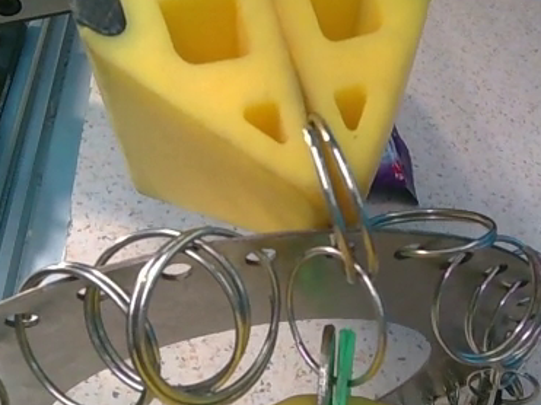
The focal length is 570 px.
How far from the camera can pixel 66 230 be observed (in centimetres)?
35.4

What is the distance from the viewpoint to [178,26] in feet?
0.262

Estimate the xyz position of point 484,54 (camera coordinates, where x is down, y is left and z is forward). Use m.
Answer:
(-0.146, -0.212, 0.549)

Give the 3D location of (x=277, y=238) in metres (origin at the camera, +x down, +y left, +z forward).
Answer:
(0.005, -0.001, 0.084)

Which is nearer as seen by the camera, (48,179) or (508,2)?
(48,179)

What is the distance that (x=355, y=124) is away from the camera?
81 millimetres

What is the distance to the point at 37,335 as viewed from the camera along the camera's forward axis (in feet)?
0.363

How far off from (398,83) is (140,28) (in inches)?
1.40

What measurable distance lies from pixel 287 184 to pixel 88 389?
0.811 ft

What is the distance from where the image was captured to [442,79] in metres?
0.509

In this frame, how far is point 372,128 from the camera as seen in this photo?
0.257 feet

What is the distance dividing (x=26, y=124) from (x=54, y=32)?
4.53 inches

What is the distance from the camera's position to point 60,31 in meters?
0.493

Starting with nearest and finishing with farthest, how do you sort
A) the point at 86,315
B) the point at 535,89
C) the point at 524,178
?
the point at 86,315, the point at 524,178, the point at 535,89

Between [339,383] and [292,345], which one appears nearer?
[339,383]

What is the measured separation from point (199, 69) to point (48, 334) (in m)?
0.064

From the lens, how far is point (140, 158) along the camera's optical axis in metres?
0.089

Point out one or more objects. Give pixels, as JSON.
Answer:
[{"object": "green key", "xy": [344, 369]}]
